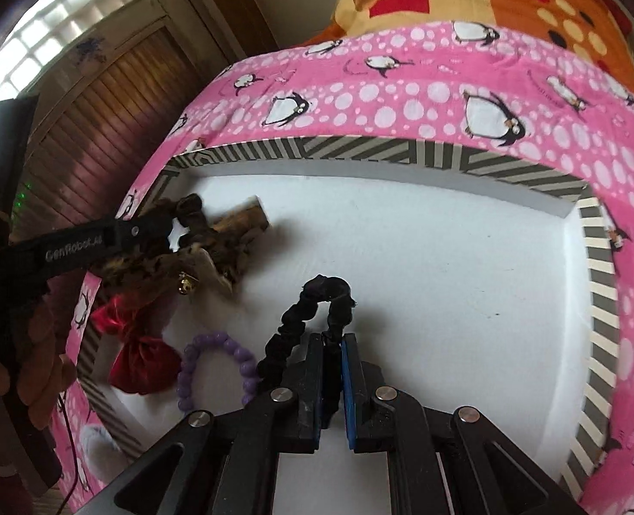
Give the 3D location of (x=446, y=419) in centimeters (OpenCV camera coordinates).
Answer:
(3.9, 4.9, 6.3)

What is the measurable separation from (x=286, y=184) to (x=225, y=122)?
0.153 meters

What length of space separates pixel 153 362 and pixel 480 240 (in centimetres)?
21.5

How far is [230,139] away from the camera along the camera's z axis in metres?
0.258

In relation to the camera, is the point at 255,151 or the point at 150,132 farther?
the point at 150,132

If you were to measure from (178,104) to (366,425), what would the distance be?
2.025ft

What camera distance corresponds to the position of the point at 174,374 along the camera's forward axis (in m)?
0.144

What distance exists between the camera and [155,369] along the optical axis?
0.463ft

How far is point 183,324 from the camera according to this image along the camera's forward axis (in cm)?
16.5

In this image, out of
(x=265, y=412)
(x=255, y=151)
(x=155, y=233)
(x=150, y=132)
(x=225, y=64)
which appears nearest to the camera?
(x=265, y=412)

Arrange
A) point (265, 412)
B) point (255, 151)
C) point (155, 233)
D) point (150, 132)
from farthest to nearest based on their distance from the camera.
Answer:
point (150, 132), point (255, 151), point (155, 233), point (265, 412)

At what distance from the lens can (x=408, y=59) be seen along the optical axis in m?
0.203

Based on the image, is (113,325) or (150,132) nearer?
(113,325)

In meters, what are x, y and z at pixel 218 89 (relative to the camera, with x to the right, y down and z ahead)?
(-0.145, -0.249, 0.316)

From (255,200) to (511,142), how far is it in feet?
0.620

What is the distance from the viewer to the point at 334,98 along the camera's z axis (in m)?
0.219

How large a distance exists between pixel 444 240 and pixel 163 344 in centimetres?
18.9

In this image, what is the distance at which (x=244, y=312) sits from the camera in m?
0.154

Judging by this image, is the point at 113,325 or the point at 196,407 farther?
the point at 113,325

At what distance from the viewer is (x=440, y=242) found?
134mm

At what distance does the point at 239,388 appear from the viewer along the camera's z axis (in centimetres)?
13.2

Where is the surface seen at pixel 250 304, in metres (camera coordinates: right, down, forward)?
(-0.040, 0.028, 0.155)

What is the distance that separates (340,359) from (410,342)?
0.035 meters
